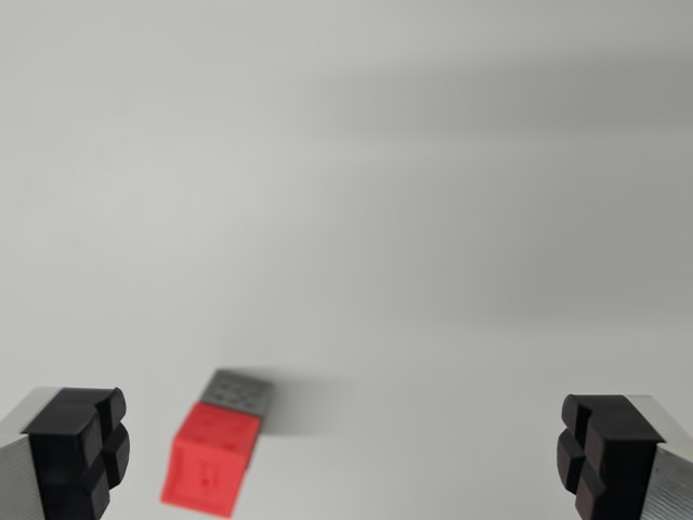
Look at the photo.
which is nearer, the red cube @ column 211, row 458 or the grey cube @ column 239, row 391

Should be the red cube.

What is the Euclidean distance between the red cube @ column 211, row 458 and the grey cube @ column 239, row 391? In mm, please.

They're about 83 millimeters apart.

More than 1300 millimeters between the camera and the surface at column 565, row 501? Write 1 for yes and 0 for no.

0

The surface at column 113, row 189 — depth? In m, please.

The camera is 0.454 meters from the surface at column 113, row 189.

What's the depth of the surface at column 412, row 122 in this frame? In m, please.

0.436 meters.

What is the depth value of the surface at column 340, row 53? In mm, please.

Somewhere near 425 millimeters.

